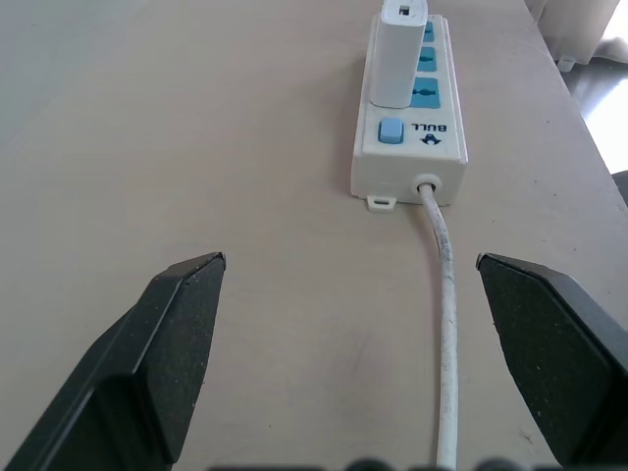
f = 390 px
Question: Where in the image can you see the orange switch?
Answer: I'd need a view that shows the orange switch, and this one doesn't.

Question: Work out which of the small blue switch and pixel (553, 134) is closer to the camera.
Answer: Looks like the small blue switch.

